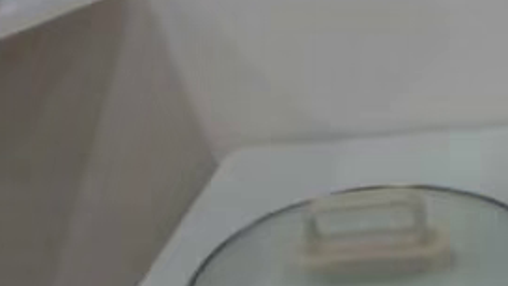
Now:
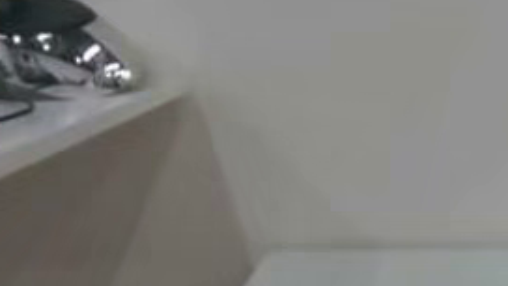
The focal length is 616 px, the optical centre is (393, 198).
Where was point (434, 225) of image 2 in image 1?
[396, 112]
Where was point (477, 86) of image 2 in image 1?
out of view
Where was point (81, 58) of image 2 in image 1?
out of view
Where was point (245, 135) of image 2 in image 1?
[197, 30]
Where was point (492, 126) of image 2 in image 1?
[448, 5]
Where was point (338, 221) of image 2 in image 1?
[300, 114]
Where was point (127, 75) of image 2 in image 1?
out of view
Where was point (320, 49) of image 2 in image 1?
out of view
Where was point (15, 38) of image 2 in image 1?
out of view
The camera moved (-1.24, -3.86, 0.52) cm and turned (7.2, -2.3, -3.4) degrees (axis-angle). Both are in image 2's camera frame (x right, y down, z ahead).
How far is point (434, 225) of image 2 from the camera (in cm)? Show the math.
Same point in image 1: (396, 112)
Lens distortion: small
With the camera's turn undone = (396, 112) rotated by (-7.2, 2.3, 3.4) degrees = (423, 191)
Disparity in y = 191 - 225 = -34 px
Pixels from centre = 191 - 198 = -7 px
Depth = (focal length * move down - pixels from centre * move ahead) / disparity = (616 * (-3.86) - (-7) * 0.52) / (-34) = (-2377.76 - (-3.64)) / (-34) = -2374.12 / (-34) = 69.8 cm
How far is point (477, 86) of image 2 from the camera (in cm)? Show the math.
Same point in image 1: out of view, so can't triangulate
Depth ~ 64.6 cm
